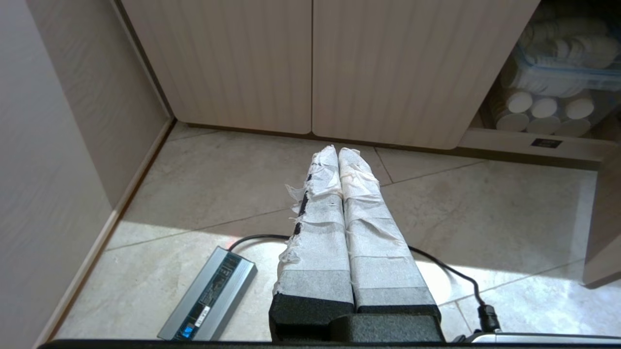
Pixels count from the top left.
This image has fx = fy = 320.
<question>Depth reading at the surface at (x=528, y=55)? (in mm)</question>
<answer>In this image, the depth of the surface at (x=528, y=55) is roughly 780 mm.</answer>
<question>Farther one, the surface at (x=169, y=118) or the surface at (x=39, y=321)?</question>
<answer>Comparing how far the surface at (x=169, y=118) and the surface at (x=39, y=321) are from the camera, the farther is the surface at (x=169, y=118).</answer>
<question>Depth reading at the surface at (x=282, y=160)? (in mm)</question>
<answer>The picture puts the surface at (x=282, y=160) at a depth of 997 mm.</answer>
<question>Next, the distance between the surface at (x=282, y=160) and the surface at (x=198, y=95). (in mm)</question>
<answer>Measured point to point, the surface at (x=282, y=160) and the surface at (x=198, y=95) are 308 mm apart.</answer>
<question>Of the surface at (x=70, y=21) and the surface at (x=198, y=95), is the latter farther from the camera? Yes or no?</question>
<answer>Yes.</answer>
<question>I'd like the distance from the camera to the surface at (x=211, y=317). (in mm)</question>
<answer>From the look of it, the surface at (x=211, y=317) is 674 mm from the camera.</answer>
